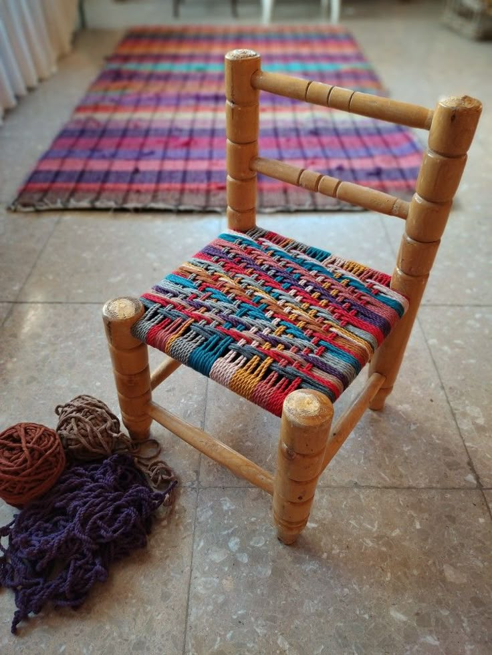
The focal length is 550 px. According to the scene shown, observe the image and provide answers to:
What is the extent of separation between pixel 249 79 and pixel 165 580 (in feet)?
2.42

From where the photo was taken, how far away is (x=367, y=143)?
189 centimetres

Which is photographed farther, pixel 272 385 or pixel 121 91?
pixel 121 91

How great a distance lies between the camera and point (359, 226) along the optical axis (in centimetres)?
155

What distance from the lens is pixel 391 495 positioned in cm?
90

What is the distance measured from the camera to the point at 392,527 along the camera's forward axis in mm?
854

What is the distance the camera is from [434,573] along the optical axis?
80 centimetres

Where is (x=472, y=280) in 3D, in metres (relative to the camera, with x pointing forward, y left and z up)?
(1.36, -0.56, 0.12)

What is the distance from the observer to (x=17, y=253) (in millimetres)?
1415

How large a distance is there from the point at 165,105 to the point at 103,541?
5.85ft

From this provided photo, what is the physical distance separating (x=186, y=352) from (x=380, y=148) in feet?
4.62

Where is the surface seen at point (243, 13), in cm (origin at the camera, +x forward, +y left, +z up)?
(317, 1, 181)

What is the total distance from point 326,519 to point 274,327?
342 mm

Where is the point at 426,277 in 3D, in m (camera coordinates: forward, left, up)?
(0.81, -0.27, 0.07)

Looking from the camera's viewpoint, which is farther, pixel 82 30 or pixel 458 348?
pixel 82 30

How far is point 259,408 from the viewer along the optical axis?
1.04 m

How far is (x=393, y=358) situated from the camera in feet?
2.99

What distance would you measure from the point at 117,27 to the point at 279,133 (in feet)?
5.25

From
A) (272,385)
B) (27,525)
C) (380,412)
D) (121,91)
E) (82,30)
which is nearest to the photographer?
(272,385)

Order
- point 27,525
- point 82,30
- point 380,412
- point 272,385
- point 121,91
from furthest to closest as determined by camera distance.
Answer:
point 82,30
point 121,91
point 380,412
point 27,525
point 272,385

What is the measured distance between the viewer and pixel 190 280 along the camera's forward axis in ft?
2.68

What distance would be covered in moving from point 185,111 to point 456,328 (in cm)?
139

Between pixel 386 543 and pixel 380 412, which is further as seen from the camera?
pixel 380 412
